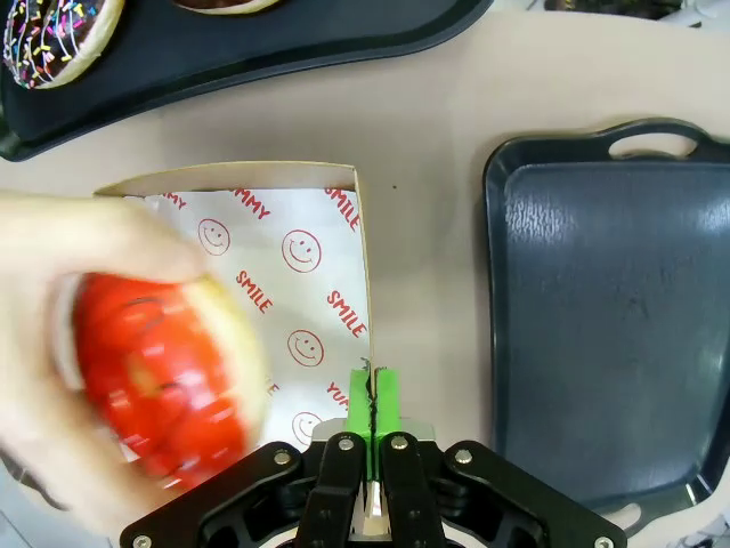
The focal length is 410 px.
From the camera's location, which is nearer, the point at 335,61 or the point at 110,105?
the point at 335,61

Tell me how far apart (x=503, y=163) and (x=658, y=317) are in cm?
19.3

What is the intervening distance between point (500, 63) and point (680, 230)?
19.8cm

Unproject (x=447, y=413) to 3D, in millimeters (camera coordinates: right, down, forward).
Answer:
(70, 113, 342)

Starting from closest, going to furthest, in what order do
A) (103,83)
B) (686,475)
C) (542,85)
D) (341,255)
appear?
(341,255)
(542,85)
(103,83)
(686,475)

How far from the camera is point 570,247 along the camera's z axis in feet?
0.938

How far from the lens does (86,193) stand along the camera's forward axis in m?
0.328

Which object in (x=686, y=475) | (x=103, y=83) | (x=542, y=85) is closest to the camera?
(x=542, y=85)

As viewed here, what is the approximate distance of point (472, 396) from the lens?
33.5 cm

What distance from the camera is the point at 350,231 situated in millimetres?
147

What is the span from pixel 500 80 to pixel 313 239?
208 mm

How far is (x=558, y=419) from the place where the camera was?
1.068 feet

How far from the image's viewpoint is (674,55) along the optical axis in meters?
0.232

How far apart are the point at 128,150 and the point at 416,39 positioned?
25.8 cm

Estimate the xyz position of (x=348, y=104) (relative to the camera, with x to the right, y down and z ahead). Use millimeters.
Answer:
(-13, -130, 282)

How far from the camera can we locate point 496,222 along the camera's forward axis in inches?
11.03

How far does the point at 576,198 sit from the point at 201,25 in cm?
32.5

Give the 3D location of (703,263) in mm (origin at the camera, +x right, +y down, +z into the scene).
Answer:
(290, -18, 272)

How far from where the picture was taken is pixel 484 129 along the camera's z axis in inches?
10.83

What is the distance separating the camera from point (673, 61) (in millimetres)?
234

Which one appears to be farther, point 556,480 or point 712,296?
point 556,480

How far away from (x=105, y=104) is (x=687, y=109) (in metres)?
0.504

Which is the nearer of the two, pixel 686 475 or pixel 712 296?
pixel 712 296
